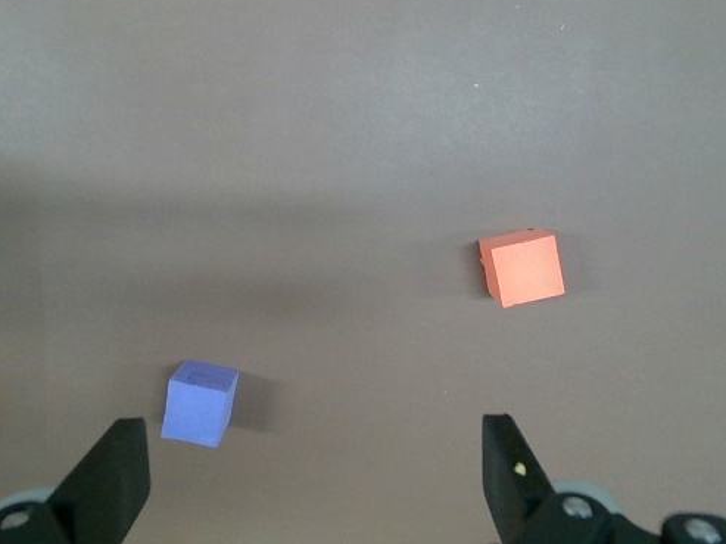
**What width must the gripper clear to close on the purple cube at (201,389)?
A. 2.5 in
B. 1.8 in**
A.

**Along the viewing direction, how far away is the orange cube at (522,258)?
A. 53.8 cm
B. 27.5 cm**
A.

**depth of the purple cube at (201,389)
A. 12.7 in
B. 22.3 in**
B.

